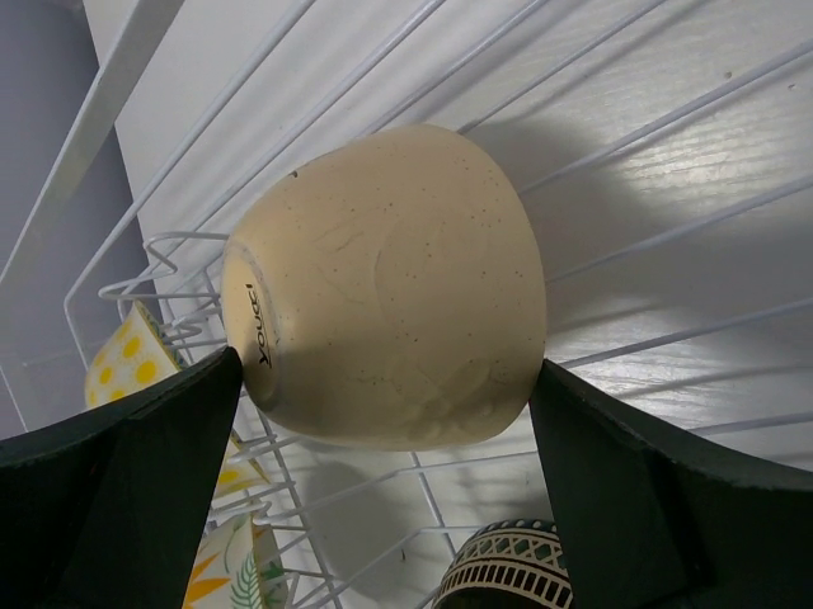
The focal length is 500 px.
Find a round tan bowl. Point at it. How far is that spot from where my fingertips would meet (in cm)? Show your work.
Where the fingertips would meet: at (384, 367), depth ≈ 14.9 cm
Round tan bowl: at (385, 284), depth ≈ 11.3 cm
Ahead = object depth - fingertip depth = 11.3 - 14.9 = -3.6 cm
Right of the fingertips ≈ 0.2 cm
Down from the fingertips ≈ -2.3 cm
Total distance = sqrt(ahead^2 + right^2 + down^2) = sqrt((-3.6)^2 + 0.2^2 + (-2.3)^2) = 4.3 cm
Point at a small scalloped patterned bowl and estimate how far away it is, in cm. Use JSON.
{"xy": [134, 360], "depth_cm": 22.2}
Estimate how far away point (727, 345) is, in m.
0.159
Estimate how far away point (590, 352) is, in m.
0.187
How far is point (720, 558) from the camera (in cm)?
6.0
